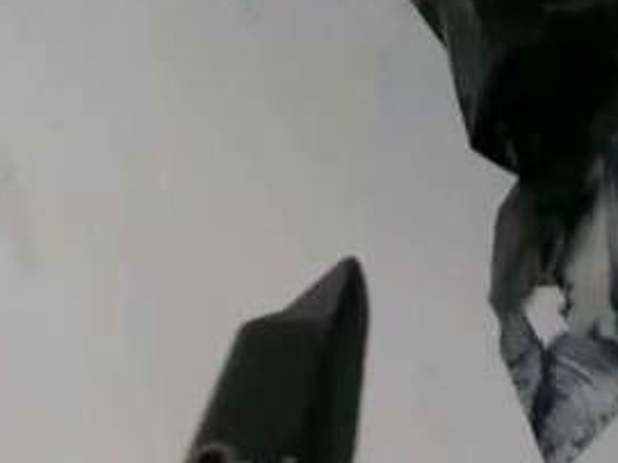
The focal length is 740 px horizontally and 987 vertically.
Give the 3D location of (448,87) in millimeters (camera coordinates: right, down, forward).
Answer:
(36, -28, 192)

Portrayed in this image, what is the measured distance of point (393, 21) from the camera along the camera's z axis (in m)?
0.199

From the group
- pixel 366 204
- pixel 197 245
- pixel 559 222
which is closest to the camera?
pixel 559 222

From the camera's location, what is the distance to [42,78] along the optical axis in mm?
355

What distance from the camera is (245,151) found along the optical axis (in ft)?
0.883

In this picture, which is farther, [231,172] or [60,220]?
[60,220]

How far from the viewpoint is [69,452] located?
0.536 m

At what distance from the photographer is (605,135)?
0.431 ft

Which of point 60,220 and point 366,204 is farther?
point 60,220

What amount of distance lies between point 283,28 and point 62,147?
171mm

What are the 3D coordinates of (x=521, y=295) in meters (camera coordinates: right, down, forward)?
(0.039, 0.009, 0.131)

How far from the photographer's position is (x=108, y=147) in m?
0.336

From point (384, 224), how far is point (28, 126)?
0.718 feet

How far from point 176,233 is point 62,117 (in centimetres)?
7.2

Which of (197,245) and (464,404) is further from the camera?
(197,245)

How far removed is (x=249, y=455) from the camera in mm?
93

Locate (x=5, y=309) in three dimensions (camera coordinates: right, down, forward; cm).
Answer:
(-18.9, 3.8, 50.7)

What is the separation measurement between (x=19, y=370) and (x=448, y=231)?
40.6 cm

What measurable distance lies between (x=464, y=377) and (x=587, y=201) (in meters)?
0.107

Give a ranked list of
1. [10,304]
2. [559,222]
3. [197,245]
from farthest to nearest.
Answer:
1. [10,304]
2. [197,245]
3. [559,222]

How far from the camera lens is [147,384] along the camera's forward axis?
15.94 inches

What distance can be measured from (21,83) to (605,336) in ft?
1.037

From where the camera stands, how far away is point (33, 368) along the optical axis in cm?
51.5
